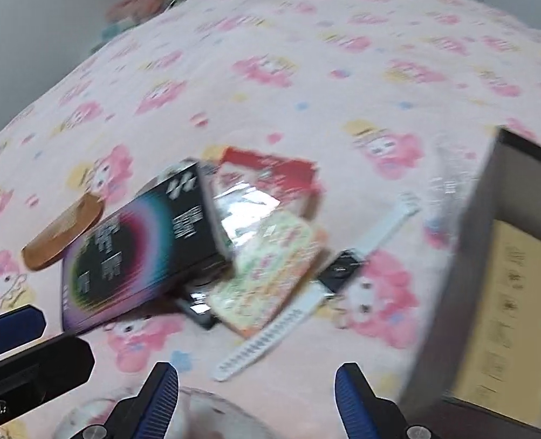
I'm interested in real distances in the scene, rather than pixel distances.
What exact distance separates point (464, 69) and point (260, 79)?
36.0 cm

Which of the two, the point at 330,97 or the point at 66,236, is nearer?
the point at 66,236

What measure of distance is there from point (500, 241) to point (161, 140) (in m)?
0.396

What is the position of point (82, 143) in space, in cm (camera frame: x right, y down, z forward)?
(-27.4, -12.5, 43.3)

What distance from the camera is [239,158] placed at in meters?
0.314

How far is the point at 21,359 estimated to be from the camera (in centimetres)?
7.6

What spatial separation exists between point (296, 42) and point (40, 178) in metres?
0.467

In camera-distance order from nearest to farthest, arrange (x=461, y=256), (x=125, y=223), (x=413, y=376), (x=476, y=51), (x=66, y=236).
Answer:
(x=413, y=376), (x=461, y=256), (x=125, y=223), (x=66, y=236), (x=476, y=51)

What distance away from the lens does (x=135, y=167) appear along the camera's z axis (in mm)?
383

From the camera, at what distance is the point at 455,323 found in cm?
16.7

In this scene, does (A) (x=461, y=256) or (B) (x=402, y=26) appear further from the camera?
(B) (x=402, y=26)

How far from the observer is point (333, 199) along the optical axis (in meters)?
0.322

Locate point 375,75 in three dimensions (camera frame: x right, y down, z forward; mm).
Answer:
(161, -230, 466)

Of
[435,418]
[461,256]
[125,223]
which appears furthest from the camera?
[125,223]

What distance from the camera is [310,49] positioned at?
0.527m

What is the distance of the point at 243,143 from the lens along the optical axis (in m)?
0.387

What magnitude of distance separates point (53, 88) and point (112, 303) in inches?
28.27

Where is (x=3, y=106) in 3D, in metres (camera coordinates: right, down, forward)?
(-1.452, -0.728, 1.343)

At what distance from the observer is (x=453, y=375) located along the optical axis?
0.126 m

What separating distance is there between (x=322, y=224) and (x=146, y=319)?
0.589 feet

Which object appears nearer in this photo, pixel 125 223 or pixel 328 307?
pixel 328 307

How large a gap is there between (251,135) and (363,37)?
1.232ft

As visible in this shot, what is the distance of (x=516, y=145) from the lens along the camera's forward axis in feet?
0.745
